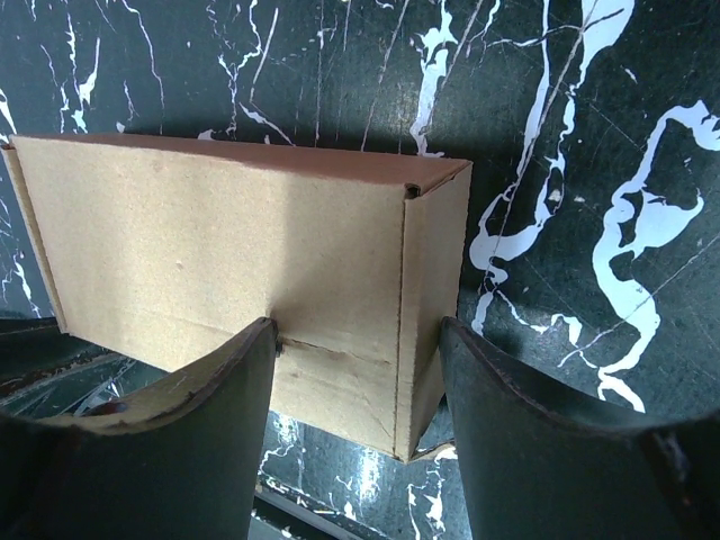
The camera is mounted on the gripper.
What's the depth of the spot at [227, 209] in this frame? No need to be exact. Tell me briefly.
Answer:
The camera is 14 centimetres from the spot at [227, 209].
From the camera's point of view, is the spot at [407, 374] or the spot at [11, 388] farther away? Tell me briefly.
Answer:
The spot at [11, 388], by depth.
depth of the spot at [440, 341]
No need to be exact. Tell me briefly.
Answer:
Looks like 15 centimetres.
How far does the spot at [81, 313] lie from the point of view of this shot? No need to be exact. Tell me briefly.
Answer:
Around 20 centimetres.
What's the distance from my viewpoint to the spot at [641, 286]? No need to be exact. Tell me briefly.
Answer:
Looks like 14 centimetres.
Is distance camera to the spot at [362, 271] smaller than 29 centimetres?
Answer:
Yes.
